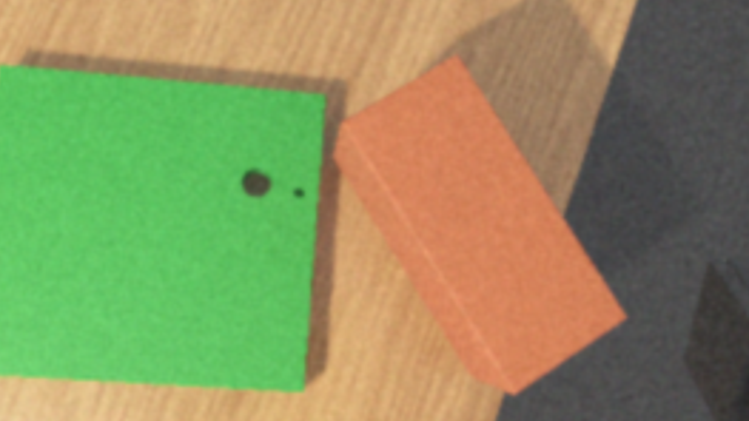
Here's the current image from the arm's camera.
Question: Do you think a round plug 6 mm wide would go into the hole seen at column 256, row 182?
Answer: yes

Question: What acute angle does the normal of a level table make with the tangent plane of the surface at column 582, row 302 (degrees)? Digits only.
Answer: 90

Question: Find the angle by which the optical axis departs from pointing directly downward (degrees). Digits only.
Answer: 9

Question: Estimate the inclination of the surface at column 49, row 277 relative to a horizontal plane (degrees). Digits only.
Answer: 0

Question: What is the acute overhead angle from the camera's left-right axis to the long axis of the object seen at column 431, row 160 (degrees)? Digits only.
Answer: 58

